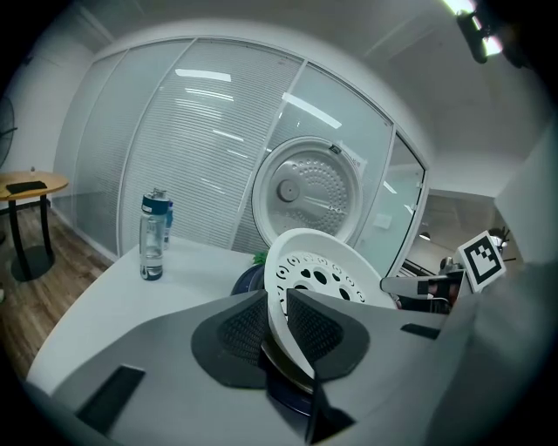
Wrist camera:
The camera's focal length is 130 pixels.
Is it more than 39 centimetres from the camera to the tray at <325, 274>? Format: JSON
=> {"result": false}
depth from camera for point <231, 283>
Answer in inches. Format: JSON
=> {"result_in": 17.1}
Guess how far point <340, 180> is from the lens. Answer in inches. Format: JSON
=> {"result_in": 11.1}
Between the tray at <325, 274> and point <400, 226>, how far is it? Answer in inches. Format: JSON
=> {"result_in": 81.1}
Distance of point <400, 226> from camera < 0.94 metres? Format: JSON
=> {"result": false}
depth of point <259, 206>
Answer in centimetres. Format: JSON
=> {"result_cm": 23.2}
